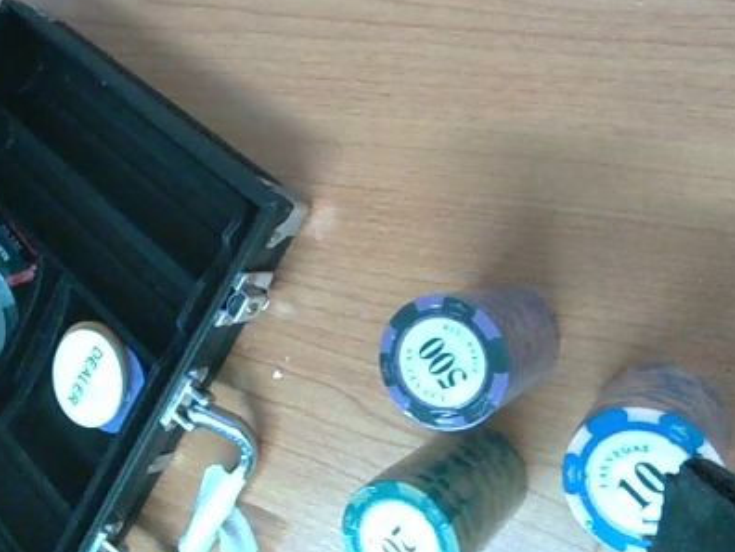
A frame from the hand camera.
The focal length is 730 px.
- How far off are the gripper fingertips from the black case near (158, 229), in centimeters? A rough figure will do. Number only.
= 26
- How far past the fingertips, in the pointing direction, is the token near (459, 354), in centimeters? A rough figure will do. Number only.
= 11
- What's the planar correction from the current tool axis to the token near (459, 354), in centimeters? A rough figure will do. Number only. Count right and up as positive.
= 4, -5
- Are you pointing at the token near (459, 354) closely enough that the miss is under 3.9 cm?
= No
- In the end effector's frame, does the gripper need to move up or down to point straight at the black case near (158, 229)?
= down
